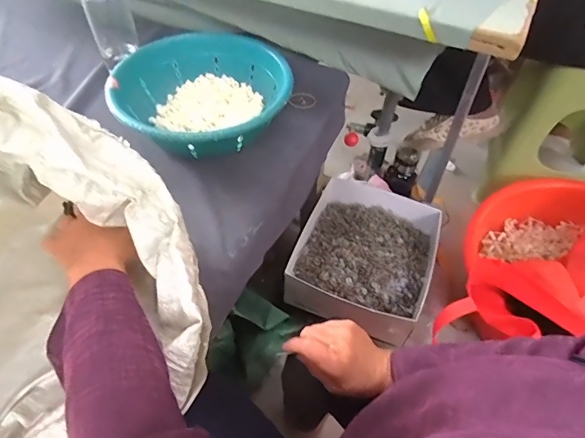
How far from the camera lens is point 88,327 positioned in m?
0.33

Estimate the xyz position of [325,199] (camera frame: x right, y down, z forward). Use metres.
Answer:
(0.085, -0.051, 1.044)

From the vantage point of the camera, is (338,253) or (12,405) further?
(338,253)

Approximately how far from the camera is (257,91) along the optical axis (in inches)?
27.39

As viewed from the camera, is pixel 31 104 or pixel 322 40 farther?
pixel 322 40

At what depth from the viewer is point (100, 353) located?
299 millimetres

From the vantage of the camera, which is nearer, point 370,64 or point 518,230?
point 370,64

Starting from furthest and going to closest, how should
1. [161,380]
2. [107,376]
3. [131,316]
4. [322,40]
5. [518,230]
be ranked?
[518,230] > [322,40] > [131,316] > [161,380] > [107,376]

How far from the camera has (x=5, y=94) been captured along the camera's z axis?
31.7cm

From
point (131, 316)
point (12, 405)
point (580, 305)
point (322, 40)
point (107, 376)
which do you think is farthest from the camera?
point (322, 40)

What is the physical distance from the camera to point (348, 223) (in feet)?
3.20

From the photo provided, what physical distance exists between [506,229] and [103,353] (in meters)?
1.12

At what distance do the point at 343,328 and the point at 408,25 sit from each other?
1.308ft

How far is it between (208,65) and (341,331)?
510 mm

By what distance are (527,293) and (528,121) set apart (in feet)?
2.12

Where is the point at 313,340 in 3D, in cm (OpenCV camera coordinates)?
(2.4, 13.6, 45.4)

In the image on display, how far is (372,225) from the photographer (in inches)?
38.41

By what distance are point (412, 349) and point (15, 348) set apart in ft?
1.41

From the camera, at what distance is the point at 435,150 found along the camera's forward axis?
3.759ft

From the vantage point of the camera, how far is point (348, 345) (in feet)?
1.47

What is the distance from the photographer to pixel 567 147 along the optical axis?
164.7cm

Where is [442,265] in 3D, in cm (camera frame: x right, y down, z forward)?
(42.7, 13.2, 115.5)

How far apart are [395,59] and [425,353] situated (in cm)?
50.5
